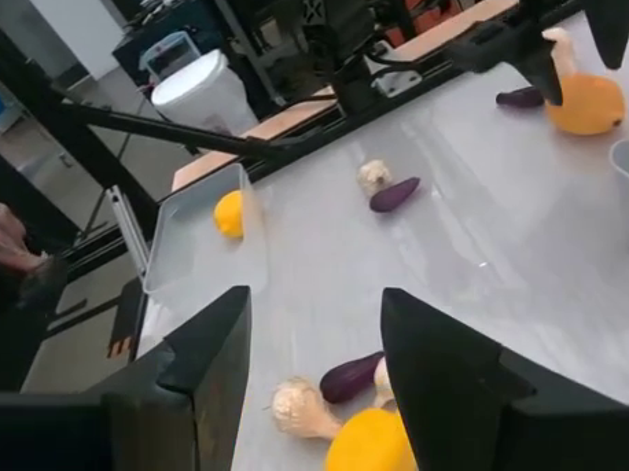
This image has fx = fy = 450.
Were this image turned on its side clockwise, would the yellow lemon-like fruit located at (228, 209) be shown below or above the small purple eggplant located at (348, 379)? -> above
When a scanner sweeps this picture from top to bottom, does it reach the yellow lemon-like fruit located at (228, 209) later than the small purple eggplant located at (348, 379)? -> no
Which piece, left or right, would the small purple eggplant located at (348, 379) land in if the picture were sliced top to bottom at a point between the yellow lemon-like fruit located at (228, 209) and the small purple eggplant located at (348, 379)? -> right
